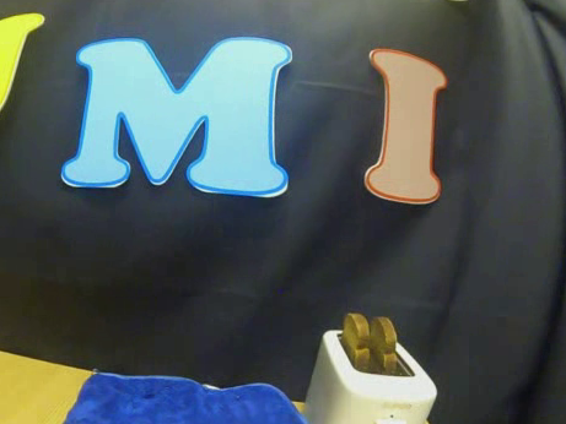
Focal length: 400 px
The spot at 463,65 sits 63.0 cm from the camera.
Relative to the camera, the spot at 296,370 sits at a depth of 55.6 cm.
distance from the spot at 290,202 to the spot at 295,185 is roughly 2.9 cm
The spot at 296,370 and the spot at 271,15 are 65.2 cm apart.
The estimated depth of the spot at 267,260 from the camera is 55.4 cm.
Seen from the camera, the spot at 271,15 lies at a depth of 58.8 cm.
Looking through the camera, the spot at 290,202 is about 56.2 cm away.
